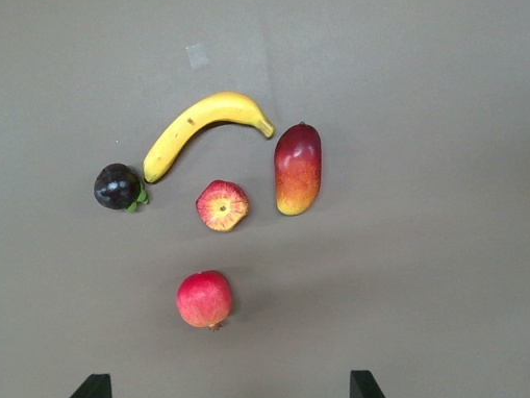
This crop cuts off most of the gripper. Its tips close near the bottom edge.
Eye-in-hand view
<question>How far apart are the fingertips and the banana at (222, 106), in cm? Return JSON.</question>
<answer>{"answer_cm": 42.2}</answer>
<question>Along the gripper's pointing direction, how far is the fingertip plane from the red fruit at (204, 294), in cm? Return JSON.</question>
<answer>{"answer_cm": 38.4}</answer>
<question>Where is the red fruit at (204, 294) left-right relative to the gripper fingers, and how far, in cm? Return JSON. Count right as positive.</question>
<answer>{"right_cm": -6.5}</answer>
